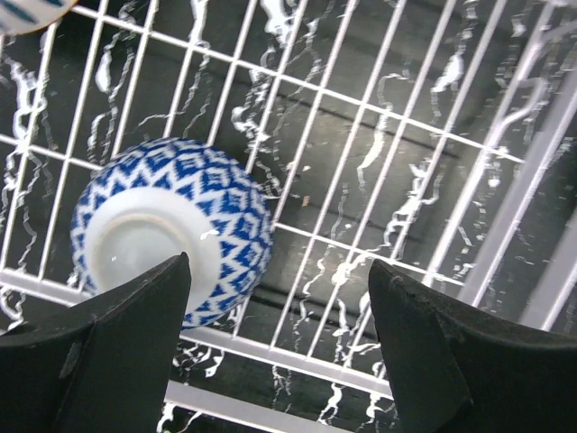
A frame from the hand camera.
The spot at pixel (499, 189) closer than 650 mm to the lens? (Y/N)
Y

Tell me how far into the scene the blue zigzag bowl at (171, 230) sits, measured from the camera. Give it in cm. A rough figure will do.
16 cm

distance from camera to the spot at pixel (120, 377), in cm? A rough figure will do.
9 cm

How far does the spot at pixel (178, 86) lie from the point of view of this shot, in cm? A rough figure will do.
25 cm

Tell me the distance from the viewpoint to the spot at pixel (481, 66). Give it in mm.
243 mm

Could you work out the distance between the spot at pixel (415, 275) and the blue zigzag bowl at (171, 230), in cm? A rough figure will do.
19 cm

